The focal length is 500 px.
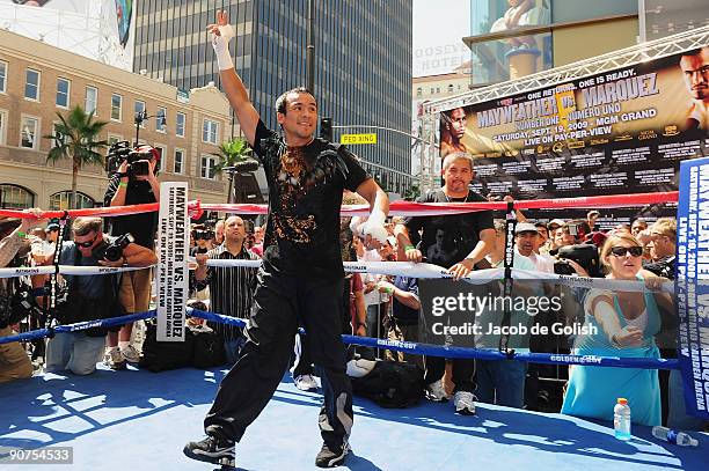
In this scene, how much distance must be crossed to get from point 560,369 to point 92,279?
15.0 ft

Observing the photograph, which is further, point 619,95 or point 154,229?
point 619,95

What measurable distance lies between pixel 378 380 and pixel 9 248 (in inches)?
125

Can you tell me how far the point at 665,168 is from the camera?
1150 centimetres

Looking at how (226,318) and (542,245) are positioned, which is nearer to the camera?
(226,318)

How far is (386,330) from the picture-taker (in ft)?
18.9

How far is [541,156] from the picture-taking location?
44.7ft

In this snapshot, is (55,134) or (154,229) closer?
(154,229)

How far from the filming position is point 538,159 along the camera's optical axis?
13.7 meters

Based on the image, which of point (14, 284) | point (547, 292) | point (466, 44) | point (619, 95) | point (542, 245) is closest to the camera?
point (547, 292)

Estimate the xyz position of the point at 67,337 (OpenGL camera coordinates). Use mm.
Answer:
(-2635, -937, -4551)

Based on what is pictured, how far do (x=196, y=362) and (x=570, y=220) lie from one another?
37.2 feet

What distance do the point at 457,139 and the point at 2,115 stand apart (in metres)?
28.5

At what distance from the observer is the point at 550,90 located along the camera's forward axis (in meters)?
13.2

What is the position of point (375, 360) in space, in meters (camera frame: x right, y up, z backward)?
(0.18, -1.03, -4.09)

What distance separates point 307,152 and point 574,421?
256 cm

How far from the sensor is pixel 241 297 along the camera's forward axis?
4949mm

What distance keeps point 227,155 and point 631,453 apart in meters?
42.3

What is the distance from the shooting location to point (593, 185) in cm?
1265

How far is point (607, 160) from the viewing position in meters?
12.4

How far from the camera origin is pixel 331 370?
2703 millimetres

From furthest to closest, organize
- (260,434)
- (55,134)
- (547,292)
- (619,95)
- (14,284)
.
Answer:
1. (55,134)
2. (619,95)
3. (14,284)
4. (547,292)
5. (260,434)

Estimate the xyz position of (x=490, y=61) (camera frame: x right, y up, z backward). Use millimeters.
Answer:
(5924, 7562, -21547)
